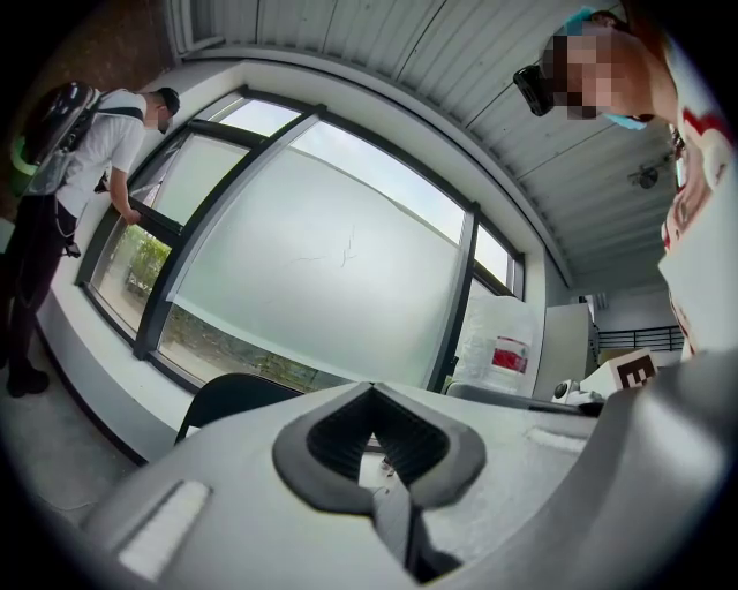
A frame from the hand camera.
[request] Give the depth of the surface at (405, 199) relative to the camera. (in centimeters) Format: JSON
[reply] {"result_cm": 120.2}
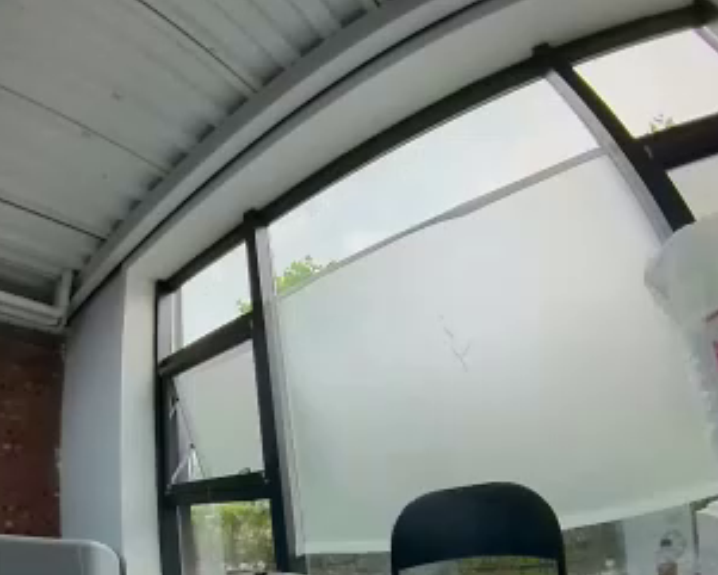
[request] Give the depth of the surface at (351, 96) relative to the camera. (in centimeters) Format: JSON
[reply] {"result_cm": 160.2}
